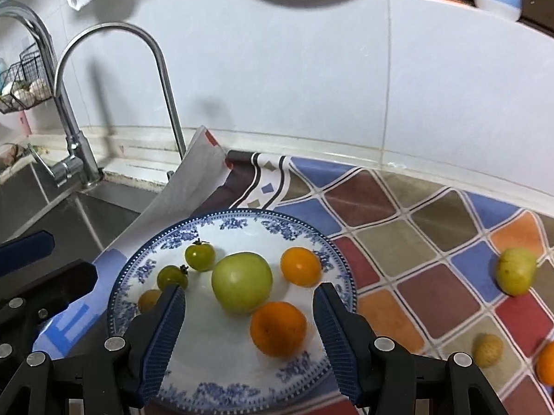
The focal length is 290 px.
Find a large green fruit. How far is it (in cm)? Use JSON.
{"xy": [243, 276], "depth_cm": 20.6}
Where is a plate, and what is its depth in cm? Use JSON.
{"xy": [217, 374], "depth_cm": 18.0}
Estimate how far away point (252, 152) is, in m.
0.369
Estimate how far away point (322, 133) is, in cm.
33.0
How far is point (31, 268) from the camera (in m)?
0.328
